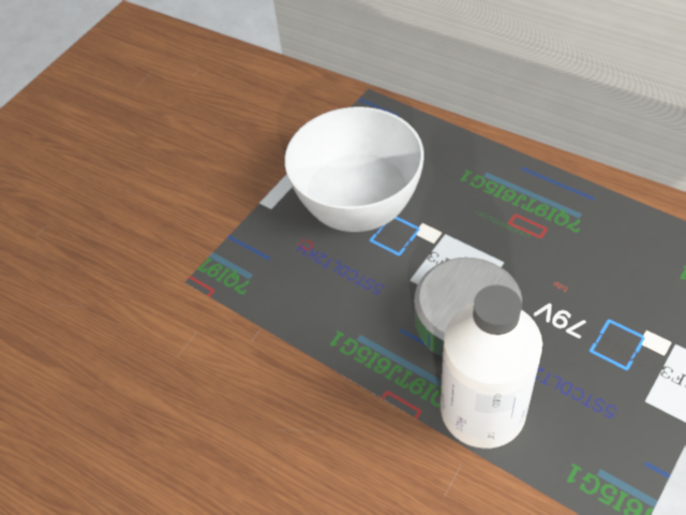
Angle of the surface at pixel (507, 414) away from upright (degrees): 0
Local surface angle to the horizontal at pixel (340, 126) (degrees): 77
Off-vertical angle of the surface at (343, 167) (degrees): 90
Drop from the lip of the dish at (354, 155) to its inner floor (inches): 1.8
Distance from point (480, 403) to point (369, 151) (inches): 12.6
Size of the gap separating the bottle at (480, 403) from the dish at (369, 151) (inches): 6.0
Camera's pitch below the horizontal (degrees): 53
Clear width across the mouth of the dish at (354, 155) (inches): 4.7
